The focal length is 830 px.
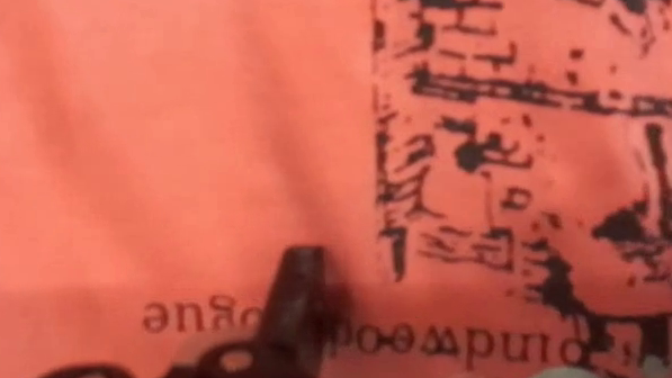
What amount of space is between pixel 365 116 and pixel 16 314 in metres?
0.081

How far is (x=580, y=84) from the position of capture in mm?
143

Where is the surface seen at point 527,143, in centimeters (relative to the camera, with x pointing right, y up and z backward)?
(3.4, 0.8, -14.6)

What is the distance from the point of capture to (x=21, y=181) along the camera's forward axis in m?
0.162

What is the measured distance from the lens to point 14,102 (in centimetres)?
15.9

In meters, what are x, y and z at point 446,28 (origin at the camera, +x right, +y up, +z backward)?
(0.019, 0.028, -0.143)

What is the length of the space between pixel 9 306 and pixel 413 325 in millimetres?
80

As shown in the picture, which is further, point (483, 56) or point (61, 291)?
point (61, 291)

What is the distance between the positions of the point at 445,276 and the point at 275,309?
0.037 metres

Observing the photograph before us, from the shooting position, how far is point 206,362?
116 millimetres

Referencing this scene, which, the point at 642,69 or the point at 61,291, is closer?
the point at 642,69

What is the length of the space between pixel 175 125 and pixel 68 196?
0.026 m

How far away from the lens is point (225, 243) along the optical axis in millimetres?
160

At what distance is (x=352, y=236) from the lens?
15.5 cm

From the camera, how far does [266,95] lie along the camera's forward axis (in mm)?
152

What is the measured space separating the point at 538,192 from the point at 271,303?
5.2 centimetres

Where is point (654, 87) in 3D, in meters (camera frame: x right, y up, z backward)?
(0.056, 0.018, -0.141)

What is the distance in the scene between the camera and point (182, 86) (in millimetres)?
153

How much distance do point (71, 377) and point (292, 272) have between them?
0.147 feet

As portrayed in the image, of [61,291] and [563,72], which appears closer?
[563,72]

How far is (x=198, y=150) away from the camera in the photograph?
15.6cm
